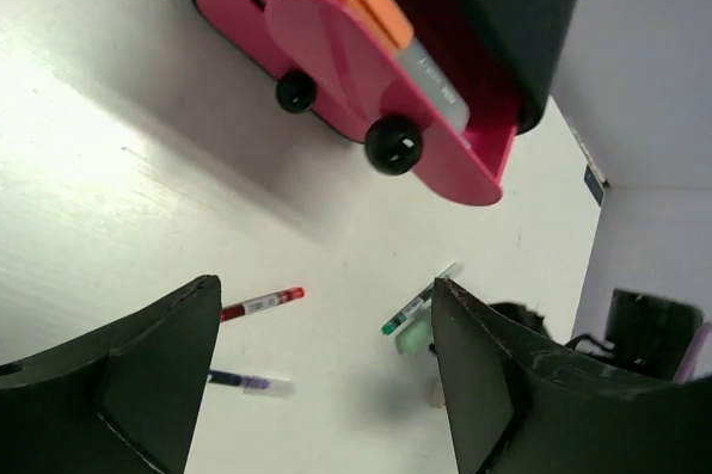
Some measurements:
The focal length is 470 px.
To center the gripper on the black knob at 393,137, go left or right? Answer: right
distance left right from fingers to the red pen at 276,299? Answer: left 0.047 meters
